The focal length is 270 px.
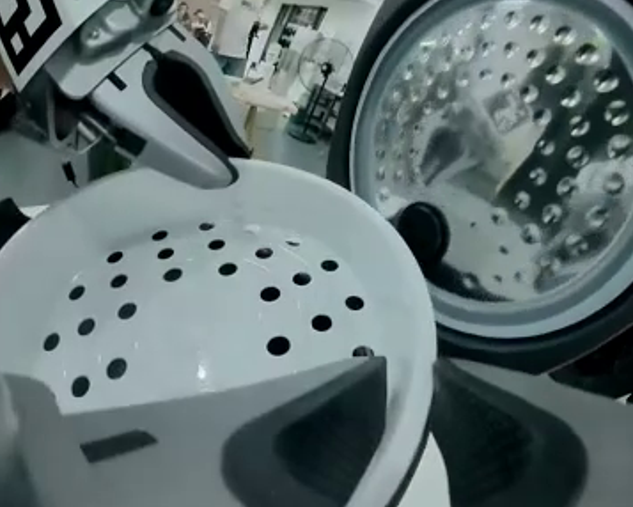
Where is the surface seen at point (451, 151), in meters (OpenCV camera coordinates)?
(0.086, -0.069, 0.154)

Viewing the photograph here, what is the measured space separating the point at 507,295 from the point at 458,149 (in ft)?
0.331

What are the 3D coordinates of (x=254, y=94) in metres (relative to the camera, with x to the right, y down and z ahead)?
(-0.450, -0.986, 1.620)

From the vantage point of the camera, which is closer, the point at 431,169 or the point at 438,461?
the point at 431,169

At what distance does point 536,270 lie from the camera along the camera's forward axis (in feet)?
0.382

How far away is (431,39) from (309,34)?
5552mm

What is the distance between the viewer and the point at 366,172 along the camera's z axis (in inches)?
8.77

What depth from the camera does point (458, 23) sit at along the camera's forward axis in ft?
0.415

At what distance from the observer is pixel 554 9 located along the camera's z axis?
71mm

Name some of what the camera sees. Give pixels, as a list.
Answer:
- tray (199,298)

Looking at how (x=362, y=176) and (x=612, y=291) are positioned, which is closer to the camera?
(x=612, y=291)

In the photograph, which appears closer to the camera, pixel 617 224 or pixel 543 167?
pixel 617 224

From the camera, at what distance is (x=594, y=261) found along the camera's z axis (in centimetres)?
8.5

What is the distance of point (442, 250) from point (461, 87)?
11.4 centimetres

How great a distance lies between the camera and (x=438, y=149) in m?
0.161

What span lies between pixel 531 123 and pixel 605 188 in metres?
0.057

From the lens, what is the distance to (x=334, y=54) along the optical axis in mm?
3739

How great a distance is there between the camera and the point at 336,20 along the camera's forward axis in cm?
407.3
